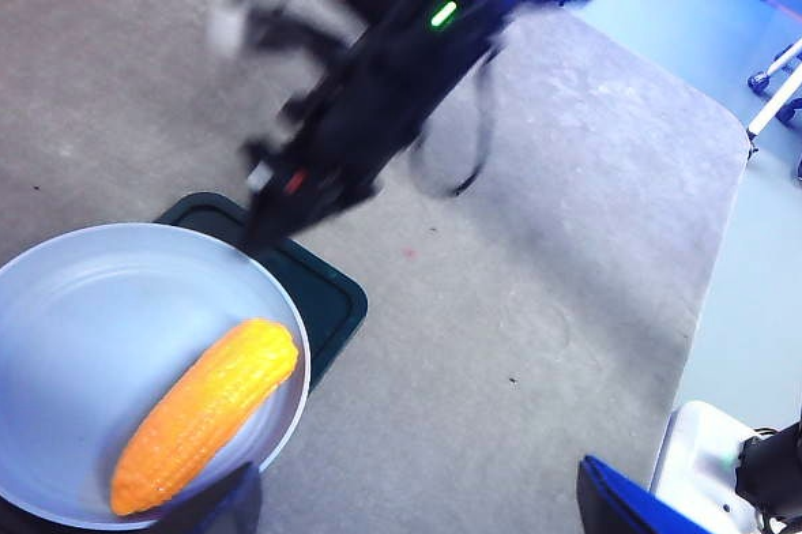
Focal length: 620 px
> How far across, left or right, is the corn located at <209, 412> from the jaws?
Left by 0.125 m.
